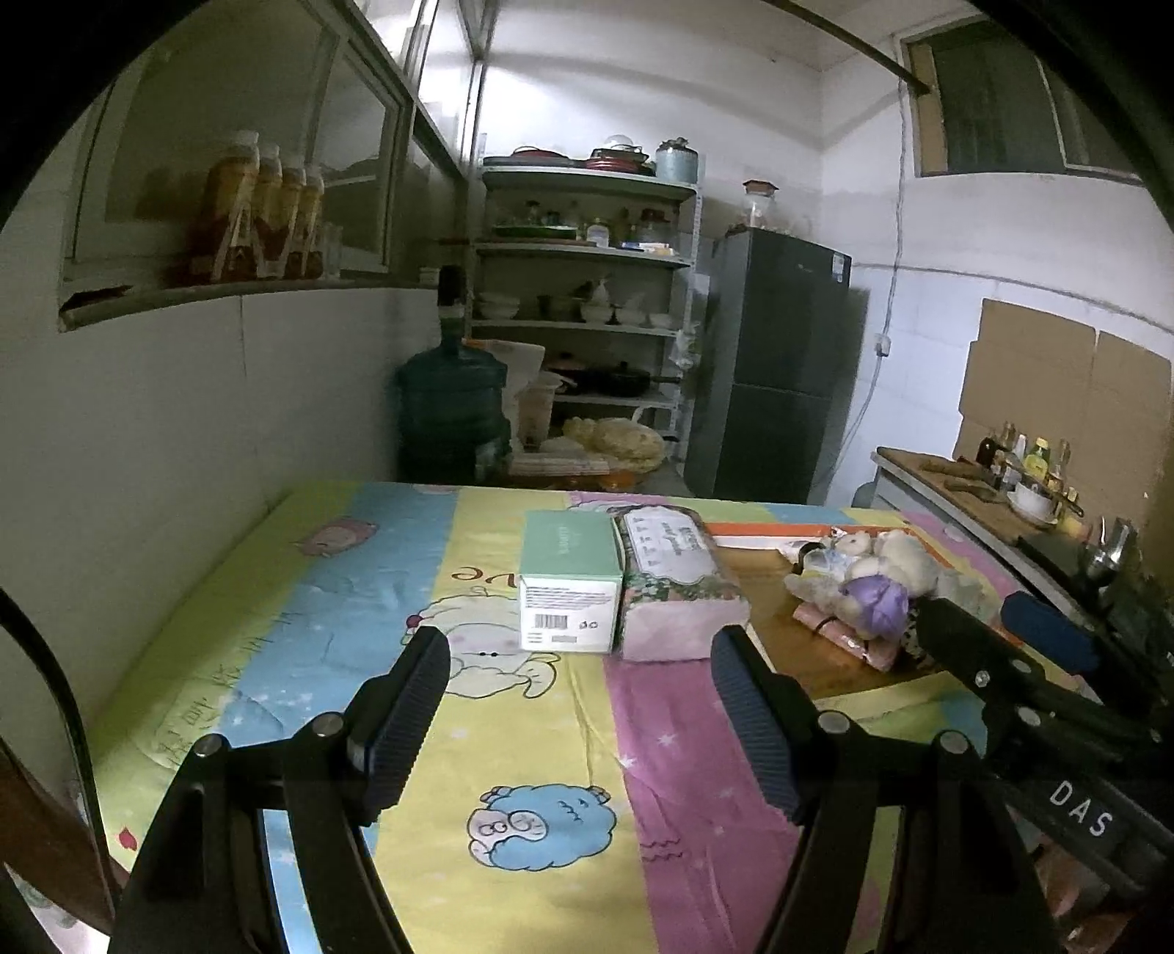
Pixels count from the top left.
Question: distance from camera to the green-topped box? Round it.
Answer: 0.29 meters

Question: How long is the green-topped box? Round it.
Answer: 0.11 meters

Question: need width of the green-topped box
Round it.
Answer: 0.06 meters

